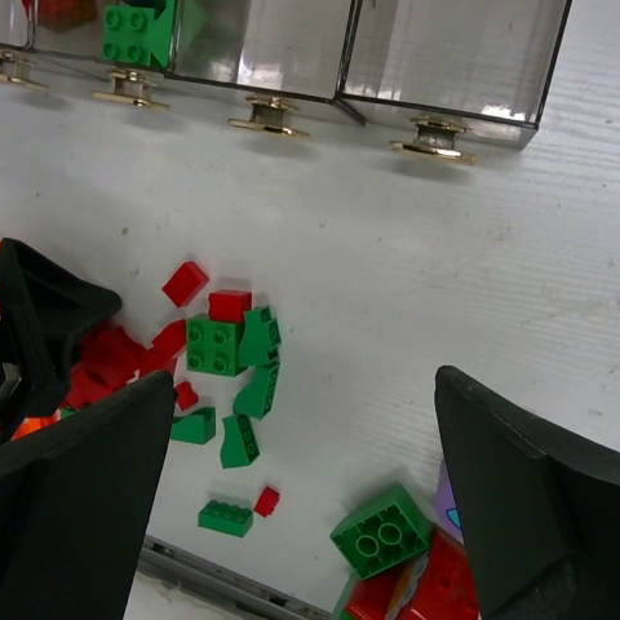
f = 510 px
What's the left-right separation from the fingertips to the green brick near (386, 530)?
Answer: 1.6 in right.
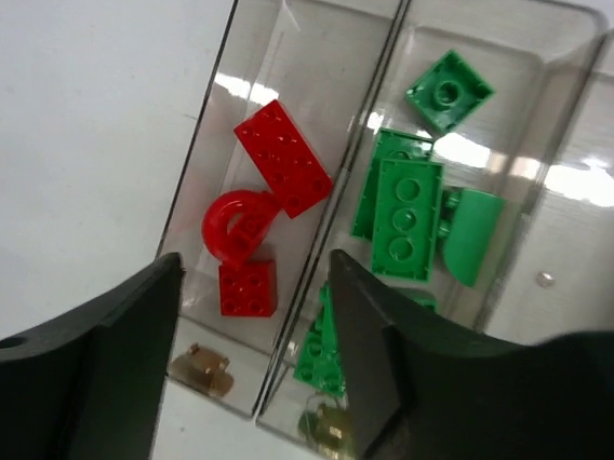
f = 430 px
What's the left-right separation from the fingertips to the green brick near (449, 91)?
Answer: 3.9 in right.
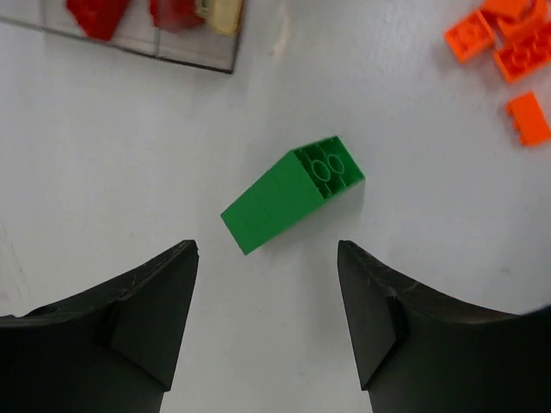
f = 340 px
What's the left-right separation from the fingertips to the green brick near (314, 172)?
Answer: 1.0 in right.
